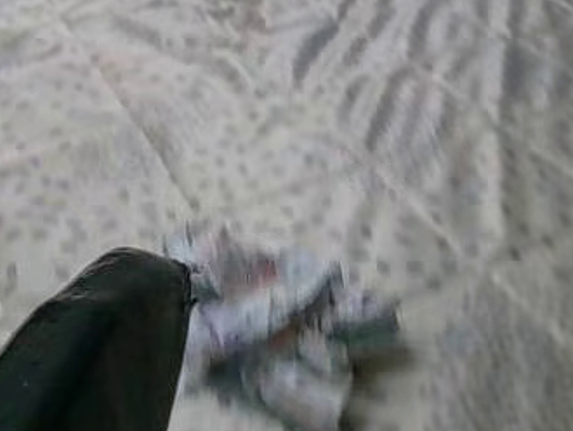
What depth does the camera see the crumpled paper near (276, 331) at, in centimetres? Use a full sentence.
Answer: The crumpled paper near (276, 331) has a depth from the camera of 24.8 centimetres.
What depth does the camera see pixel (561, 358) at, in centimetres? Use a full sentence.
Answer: Pixel (561, 358) has a depth from the camera of 27.6 centimetres.
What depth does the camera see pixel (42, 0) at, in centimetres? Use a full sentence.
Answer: Pixel (42, 0) has a depth from the camera of 60.3 centimetres.
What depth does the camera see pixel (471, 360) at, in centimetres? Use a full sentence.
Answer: Pixel (471, 360) has a depth from the camera of 27.8 centimetres.
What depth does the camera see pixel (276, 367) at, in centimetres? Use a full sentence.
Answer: Pixel (276, 367) has a depth from the camera of 25.2 centimetres.
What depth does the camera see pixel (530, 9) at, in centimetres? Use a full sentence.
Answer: Pixel (530, 9) has a depth from the camera of 57.0 centimetres.
